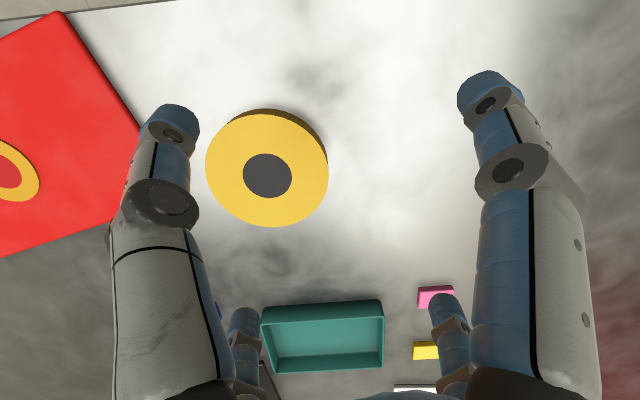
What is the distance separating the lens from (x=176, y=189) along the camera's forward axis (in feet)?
0.219

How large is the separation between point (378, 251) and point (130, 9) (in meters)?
0.282

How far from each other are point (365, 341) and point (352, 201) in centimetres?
20.8

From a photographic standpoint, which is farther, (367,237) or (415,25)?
(367,237)

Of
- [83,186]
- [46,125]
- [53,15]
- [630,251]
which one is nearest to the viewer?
[53,15]

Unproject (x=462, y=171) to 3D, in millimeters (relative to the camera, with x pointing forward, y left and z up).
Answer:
(252, -126, 25)

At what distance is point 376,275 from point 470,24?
9.40 inches

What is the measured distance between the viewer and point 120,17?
0.195 metres

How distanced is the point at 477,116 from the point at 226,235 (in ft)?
0.839

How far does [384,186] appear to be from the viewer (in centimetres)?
26.0

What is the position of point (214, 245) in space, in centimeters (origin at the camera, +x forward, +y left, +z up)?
(29.3, 10.8, -4.7)

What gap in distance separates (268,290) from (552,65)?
0.327 m

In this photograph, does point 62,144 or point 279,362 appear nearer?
point 62,144

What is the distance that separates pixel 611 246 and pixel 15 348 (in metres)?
0.723

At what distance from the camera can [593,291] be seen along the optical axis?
0.328 meters

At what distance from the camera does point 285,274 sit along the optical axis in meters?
0.313

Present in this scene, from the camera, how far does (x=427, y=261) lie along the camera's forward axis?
0.304 meters

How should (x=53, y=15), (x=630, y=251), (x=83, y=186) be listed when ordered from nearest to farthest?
1. (x=53, y=15)
2. (x=83, y=186)
3. (x=630, y=251)

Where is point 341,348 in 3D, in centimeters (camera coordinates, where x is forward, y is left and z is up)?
(37.5, -2.8, -19.5)

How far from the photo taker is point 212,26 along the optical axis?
0.198 m

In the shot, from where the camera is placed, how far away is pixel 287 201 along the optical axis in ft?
0.801

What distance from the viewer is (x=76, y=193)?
254 millimetres

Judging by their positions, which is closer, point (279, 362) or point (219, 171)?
point (219, 171)
